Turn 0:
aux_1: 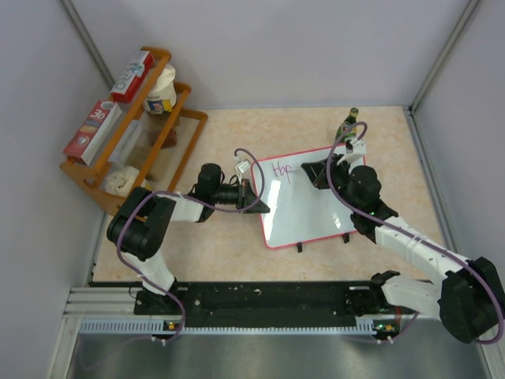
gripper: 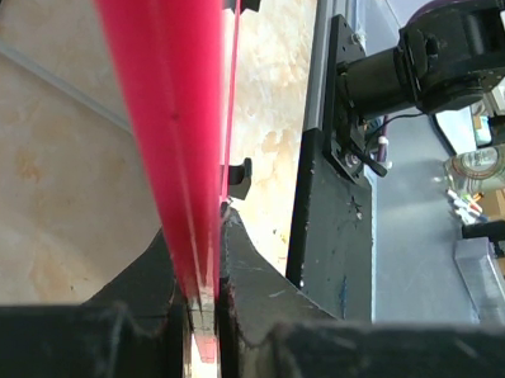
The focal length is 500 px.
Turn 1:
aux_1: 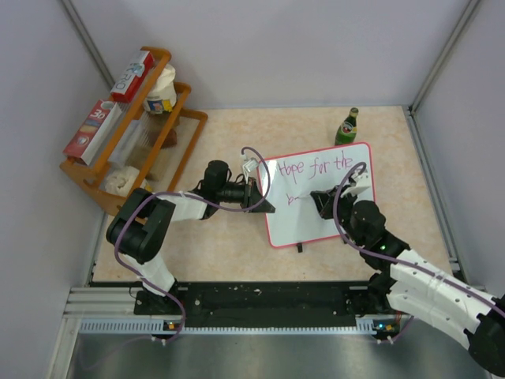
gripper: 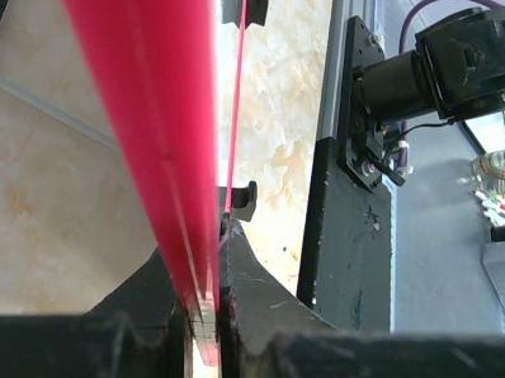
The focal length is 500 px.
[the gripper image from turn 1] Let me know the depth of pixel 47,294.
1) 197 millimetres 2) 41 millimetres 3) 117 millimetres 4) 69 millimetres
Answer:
1)
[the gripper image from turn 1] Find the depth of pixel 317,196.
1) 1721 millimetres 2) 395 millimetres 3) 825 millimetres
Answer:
2)
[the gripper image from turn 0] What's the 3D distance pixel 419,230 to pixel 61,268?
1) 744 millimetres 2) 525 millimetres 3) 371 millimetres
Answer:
2)
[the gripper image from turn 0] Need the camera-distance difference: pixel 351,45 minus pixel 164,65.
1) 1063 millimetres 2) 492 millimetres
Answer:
2)
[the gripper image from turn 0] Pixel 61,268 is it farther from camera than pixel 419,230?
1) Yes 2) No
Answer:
2)
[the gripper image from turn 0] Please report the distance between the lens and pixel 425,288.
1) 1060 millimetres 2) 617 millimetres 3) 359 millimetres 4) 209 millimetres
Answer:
2)
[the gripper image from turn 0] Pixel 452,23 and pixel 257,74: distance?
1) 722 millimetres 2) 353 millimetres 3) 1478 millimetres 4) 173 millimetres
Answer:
4)
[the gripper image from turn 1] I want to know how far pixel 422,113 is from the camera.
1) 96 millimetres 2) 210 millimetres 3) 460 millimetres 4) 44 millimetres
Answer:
3)
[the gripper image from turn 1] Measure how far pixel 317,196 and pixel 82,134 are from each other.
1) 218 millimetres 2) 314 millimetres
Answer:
1)
